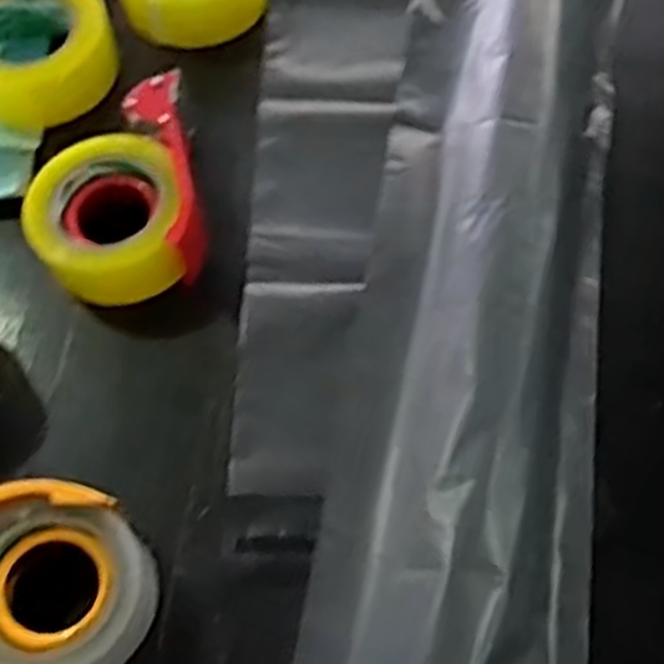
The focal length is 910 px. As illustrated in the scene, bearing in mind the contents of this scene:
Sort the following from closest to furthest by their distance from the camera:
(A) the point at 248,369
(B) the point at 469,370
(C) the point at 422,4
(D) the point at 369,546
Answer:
(D) the point at 369,546, (B) the point at 469,370, (A) the point at 248,369, (C) the point at 422,4

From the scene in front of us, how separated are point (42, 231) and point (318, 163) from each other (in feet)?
0.723

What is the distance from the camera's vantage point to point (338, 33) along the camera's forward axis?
31.65 inches

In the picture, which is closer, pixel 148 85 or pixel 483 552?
pixel 483 552

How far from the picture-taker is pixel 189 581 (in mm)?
585

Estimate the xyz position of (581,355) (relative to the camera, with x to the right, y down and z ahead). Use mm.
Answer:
(171, 16, 614)

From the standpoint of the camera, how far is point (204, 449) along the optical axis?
0.626 meters

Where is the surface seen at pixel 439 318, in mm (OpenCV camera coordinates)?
(70, -9, 591)

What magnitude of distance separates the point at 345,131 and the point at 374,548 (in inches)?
15.14

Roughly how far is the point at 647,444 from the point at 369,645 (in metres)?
0.254

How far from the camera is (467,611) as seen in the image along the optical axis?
49.5cm

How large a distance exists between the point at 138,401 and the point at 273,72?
0.317m

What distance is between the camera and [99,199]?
0.696 meters

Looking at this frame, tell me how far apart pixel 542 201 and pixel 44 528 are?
399 mm

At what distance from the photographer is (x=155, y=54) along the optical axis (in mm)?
839

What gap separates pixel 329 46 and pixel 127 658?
1.720ft

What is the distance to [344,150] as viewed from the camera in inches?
29.75

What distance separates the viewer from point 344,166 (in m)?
0.747

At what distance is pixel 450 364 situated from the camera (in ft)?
1.886

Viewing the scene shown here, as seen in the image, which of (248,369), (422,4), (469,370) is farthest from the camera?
(422,4)

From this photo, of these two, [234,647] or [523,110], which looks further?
[523,110]

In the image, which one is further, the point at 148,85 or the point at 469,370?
the point at 148,85

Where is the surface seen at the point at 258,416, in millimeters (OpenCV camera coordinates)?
(-50, 59, 629)
